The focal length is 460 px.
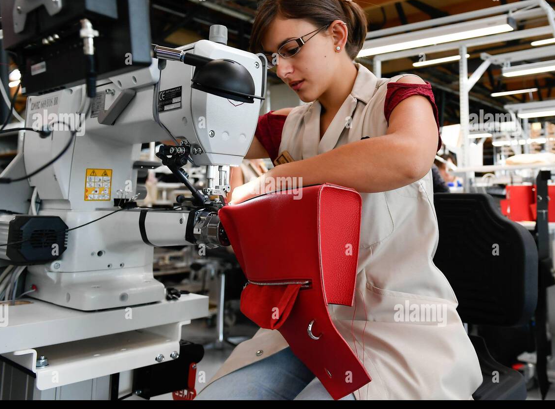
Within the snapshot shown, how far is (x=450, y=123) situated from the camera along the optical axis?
1371cm

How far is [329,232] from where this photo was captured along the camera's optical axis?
2.35 feet

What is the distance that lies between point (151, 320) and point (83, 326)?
0.16 meters

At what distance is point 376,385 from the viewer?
833 mm

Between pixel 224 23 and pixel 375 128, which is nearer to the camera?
pixel 375 128

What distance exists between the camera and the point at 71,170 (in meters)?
1.13

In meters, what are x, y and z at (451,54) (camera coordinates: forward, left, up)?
(7.56, -2.85, 2.46)

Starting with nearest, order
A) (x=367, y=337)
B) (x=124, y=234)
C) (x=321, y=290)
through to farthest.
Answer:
(x=321, y=290) → (x=367, y=337) → (x=124, y=234)

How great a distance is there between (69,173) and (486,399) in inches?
44.5

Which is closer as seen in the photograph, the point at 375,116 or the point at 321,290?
the point at 321,290

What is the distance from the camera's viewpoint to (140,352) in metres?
1.06

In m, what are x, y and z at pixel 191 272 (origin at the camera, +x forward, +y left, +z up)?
(5.06, 0.95, -0.76)

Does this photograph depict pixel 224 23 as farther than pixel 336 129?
Yes

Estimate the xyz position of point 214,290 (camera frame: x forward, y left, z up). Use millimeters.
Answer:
(4906, 679, -926)

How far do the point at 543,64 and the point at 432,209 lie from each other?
196 inches

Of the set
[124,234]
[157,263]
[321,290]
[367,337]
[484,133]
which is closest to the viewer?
[321,290]

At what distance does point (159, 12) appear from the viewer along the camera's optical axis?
6.10 m

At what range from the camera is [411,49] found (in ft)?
15.5

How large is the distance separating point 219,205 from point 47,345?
1.62 feet

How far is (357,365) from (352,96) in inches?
23.8

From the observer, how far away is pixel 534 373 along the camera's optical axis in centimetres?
300

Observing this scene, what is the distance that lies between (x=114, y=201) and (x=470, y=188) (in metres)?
3.03

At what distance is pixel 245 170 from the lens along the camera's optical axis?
3.55 m
